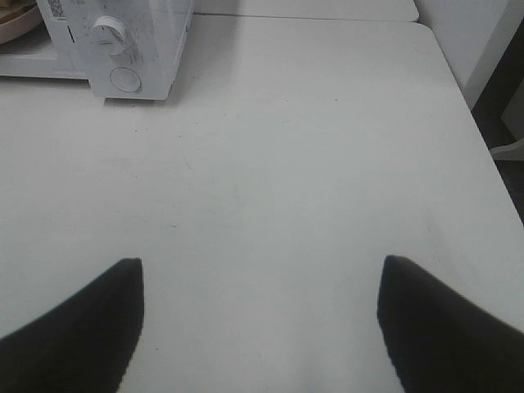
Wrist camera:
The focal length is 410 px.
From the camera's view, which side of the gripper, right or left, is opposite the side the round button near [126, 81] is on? right
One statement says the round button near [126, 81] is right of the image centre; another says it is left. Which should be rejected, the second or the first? the first
